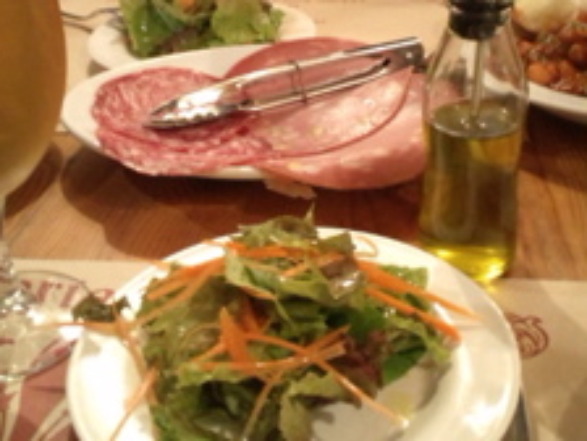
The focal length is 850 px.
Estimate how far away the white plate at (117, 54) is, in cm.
67.2
